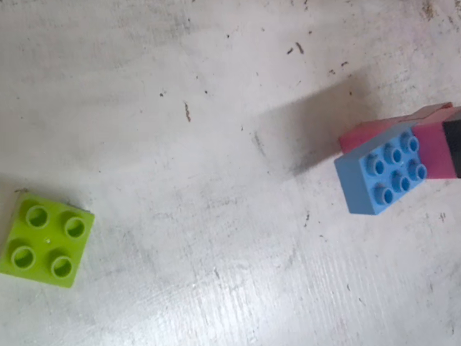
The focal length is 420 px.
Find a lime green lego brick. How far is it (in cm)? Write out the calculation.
Location: (50, 228)
Edges: (10, 230), (81, 255)
Size in pixels = √((81 - 10)² + (255 - 230)²) = 75 px
Physical size ≈ 3.1 cm
Depth = focal length × physical size / size in pixels = 420 × 3.1 / 75 = 17.4 cm
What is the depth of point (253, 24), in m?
0.266
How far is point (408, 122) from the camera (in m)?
0.261
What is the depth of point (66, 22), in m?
0.209
